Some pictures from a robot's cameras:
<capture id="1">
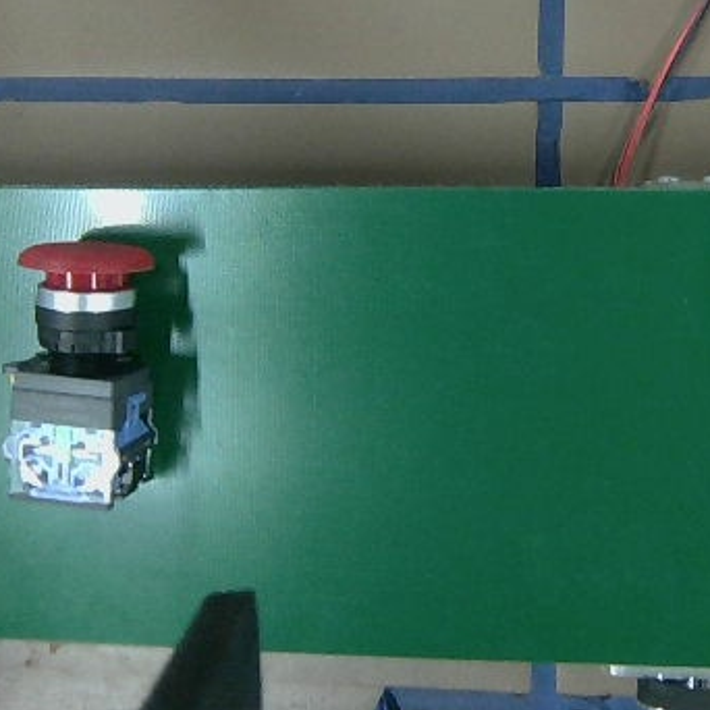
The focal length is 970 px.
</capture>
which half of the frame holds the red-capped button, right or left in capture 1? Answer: Left.
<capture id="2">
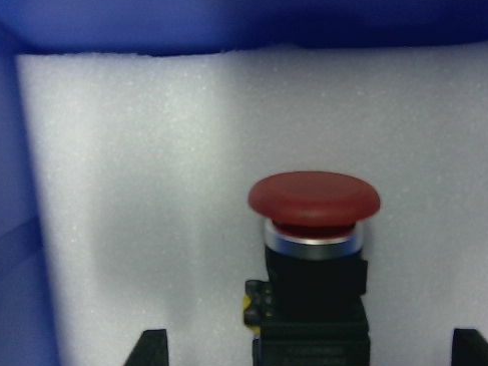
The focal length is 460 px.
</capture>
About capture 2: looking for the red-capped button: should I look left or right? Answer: Right.
